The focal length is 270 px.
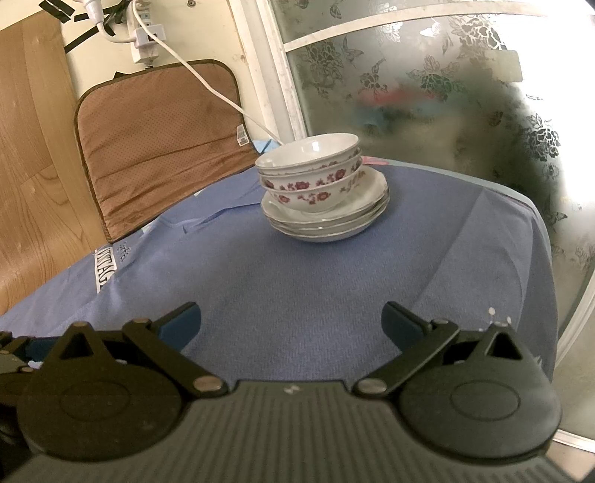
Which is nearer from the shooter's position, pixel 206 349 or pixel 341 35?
pixel 206 349

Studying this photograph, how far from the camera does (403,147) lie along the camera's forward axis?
0.48 metres

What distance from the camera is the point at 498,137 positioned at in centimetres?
31.9

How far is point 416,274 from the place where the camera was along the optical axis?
0.17 meters

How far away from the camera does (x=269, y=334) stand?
16.2 cm

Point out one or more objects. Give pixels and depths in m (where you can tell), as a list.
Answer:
- white cable [207, 85]
- blue-covered table [297, 283]: 0.196 m
- brown cushion [156, 137]: 0.472 m
- frosted patterned glass door [446, 93]

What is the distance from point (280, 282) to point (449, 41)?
428mm

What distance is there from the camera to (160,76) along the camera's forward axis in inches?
17.24

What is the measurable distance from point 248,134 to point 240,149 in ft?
0.16

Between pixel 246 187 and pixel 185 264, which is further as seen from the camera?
pixel 246 187

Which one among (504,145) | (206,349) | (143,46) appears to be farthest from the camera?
(143,46)

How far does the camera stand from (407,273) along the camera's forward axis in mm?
177

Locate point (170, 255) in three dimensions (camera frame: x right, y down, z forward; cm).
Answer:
(-12.7, 2.0, 27.3)

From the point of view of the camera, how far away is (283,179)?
19.9cm

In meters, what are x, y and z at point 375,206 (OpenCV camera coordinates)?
(0.066, -0.023, 0.204)

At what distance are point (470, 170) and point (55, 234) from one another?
0.77 meters

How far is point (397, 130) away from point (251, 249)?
1.296 feet

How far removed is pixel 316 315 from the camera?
168mm
